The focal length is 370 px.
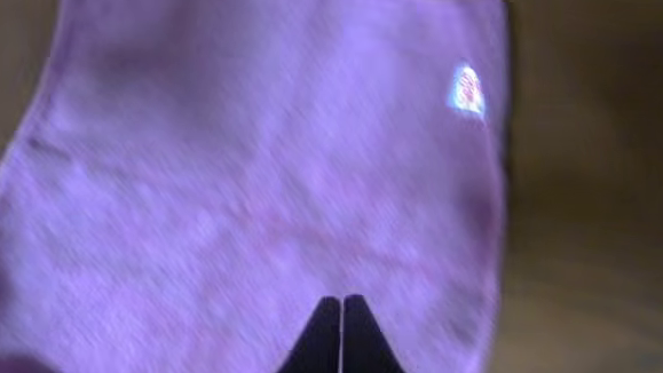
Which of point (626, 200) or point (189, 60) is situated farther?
point (189, 60)

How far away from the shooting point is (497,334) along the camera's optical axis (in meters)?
0.173

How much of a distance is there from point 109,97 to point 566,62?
0.880 feet

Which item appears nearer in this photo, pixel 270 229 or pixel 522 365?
pixel 522 365

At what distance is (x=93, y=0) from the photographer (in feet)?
0.839

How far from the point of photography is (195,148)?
222 mm

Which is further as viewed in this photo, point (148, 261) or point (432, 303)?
point (148, 261)

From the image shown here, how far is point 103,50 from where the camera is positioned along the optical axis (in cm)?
24.8

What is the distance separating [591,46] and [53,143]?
0.322 meters

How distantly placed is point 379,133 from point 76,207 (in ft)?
0.635

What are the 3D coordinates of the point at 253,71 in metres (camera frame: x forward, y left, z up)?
(0.221, 0.046, 0.068)

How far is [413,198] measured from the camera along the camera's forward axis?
0.626 ft

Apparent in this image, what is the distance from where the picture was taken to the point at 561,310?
0.169 meters

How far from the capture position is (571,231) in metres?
0.172

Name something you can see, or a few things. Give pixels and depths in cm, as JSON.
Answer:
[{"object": "cloth", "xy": [263, 180], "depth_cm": 21.0}]

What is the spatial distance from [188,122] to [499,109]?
0.579 ft

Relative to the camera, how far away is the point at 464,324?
0.177 m

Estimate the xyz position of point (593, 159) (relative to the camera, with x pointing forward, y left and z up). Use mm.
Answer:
(175, -127, 13)
